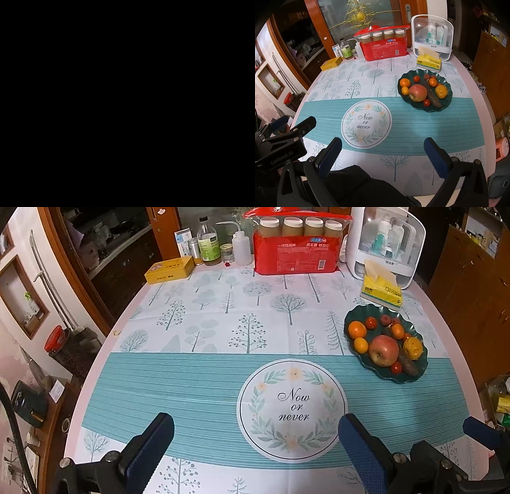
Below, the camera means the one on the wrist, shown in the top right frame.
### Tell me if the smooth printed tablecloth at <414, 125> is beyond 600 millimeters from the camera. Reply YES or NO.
NO

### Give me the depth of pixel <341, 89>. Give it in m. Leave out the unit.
0.489

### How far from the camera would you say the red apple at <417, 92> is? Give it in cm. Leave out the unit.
31.3

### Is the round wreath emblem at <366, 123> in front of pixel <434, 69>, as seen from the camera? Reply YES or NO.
YES

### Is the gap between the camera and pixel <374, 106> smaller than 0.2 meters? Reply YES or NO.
NO

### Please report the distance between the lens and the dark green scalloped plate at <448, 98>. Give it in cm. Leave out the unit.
32.1

